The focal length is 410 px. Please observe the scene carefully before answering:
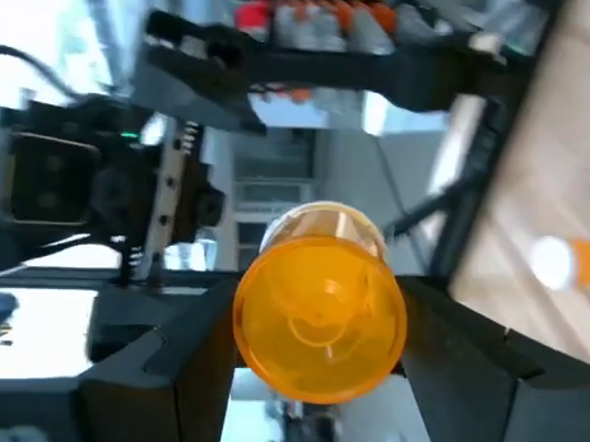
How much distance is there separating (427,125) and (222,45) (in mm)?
2247

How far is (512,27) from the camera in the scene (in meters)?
0.511

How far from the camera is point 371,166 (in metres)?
4.369

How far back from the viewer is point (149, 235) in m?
0.225

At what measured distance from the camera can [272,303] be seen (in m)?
0.092

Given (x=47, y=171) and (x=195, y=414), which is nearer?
(x=195, y=414)

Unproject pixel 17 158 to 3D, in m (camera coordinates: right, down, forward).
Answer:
(-0.137, -0.031, 0.194)

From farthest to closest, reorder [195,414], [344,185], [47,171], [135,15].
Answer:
[344,185] → [135,15] → [47,171] → [195,414]

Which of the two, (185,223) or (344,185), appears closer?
(185,223)

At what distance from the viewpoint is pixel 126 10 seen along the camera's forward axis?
13.024 ft

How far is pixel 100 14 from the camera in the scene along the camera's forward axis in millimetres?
3635

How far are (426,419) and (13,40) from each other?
148.56 inches

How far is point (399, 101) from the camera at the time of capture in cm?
51.1

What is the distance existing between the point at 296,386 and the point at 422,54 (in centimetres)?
47.1

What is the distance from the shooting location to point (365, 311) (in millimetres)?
93

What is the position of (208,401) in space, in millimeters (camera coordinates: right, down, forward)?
(-16, 33, 74)

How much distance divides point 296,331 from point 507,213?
0.548 m

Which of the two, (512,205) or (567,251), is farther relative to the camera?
(512,205)

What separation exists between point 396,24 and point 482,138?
2678 mm

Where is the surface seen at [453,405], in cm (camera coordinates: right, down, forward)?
(2.9, 3.4, 7.6)

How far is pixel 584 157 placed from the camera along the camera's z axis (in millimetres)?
426

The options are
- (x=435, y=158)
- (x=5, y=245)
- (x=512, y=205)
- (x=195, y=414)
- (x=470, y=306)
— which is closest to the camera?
(x=195, y=414)

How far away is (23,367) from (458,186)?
3.543 metres
